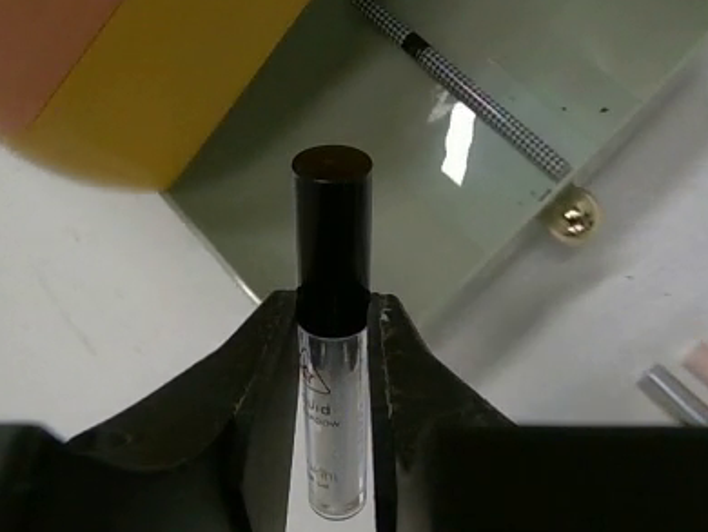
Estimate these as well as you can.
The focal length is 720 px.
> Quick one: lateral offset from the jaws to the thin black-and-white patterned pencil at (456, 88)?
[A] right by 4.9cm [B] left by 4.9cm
A
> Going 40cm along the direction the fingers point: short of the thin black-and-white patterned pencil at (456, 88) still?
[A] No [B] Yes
A
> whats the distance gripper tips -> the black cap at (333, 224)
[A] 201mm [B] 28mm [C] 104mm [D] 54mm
B
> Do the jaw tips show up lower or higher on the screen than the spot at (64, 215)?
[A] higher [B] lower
B
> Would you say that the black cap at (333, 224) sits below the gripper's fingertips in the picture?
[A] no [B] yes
A
